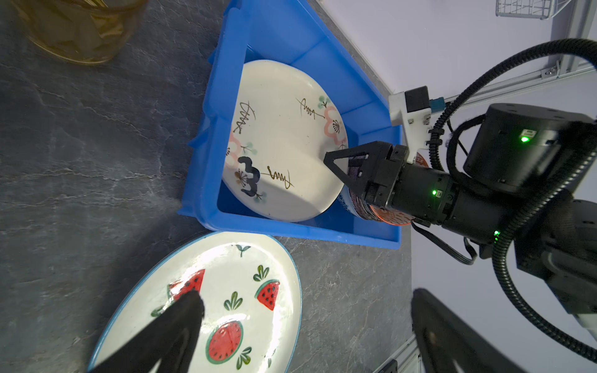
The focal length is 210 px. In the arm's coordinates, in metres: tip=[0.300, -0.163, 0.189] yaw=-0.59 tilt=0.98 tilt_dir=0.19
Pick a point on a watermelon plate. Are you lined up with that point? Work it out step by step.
Watermelon plate: at (232, 278)
Spot straight below the gripper: (185, 262)
Offset right in the picture ≈ 0.052 m
Offset up in the picture ≈ -0.023 m
Picture right, in the arm's axes = (cos(yaw), sin(yaw)) = (cos(-0.59), sin(-0.59)) = (0.831, -0.556)
Picture up, in the arm's axes = (-sin(yaw), cos(yaw)) = (0.556, 0.831)
Move = offset right · picture right + offset up · picture up = 0.052 · (0.831, -0.556) + (-0.023) · (0.556, 0.831) = (0.030, -0.048) m
New position = tip + move = (0.300, -0.163) + (0.030, -0.048) = (0.330, -0.211) m
Length of the move = √(0.030² + (-0.048)²) = 0.057 m
Lined up (within 0.02 m)? 0.057 ≥ 0.02, so no
